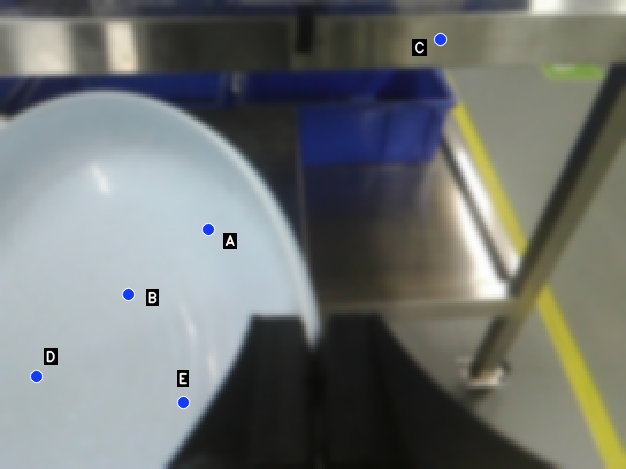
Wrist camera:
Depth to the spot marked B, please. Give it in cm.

17.6 cm

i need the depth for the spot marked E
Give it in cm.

15.6 cm

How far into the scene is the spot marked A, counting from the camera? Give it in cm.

16.8 cm

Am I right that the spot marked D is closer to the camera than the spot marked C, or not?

yep

